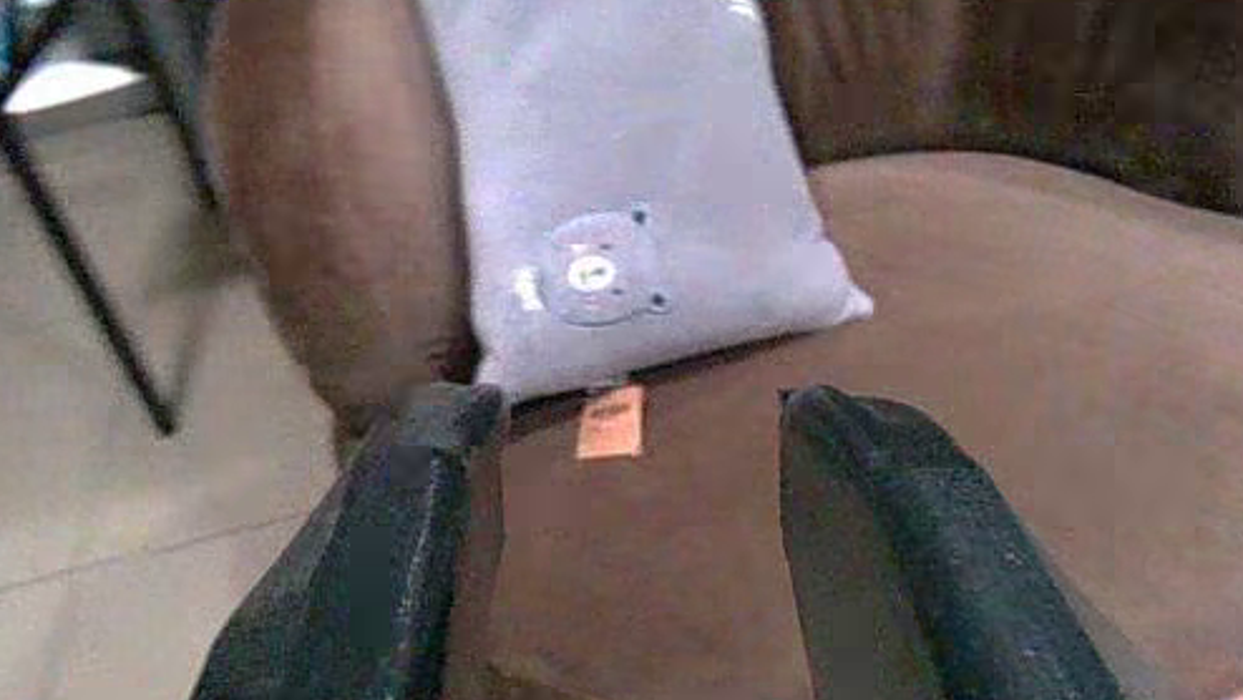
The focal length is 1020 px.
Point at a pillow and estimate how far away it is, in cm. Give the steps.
Location: (642, 222)
Edge pixels: (453, 112), (763, 32)
Apparent size = sqrt((763 - 453)^2 + (112 - 32)^2) = 320 px
Physical size: about 22.5 cm
Depth = focal length * physical size / apparent size = 1020 * 22.5 / 320 = 71.7 cm
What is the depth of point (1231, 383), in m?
0.670
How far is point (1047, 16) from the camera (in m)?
0.844
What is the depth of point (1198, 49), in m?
0.794
